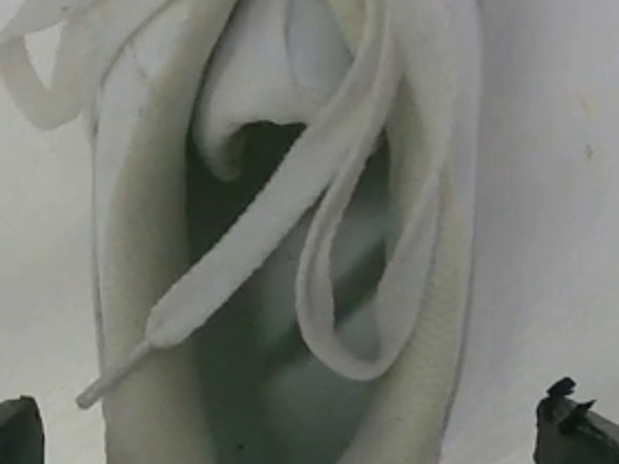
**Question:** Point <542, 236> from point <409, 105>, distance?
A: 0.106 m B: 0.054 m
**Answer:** A

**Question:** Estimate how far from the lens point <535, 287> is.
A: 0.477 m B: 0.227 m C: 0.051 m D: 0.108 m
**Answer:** B

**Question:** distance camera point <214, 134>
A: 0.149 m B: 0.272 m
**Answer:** A

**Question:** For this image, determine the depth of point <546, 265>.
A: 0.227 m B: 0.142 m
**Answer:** A

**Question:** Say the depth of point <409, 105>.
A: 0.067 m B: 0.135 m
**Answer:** B

